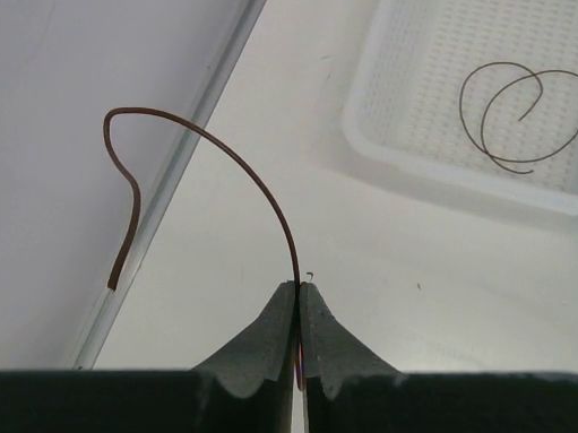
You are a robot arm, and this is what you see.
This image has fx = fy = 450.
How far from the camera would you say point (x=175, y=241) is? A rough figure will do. 504 millimeters
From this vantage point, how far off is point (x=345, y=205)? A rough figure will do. 478 millimeters
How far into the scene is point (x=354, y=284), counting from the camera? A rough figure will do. 451 millimeters
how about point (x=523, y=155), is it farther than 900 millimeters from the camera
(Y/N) N
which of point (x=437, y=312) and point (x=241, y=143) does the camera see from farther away Point (x=241, y=143)
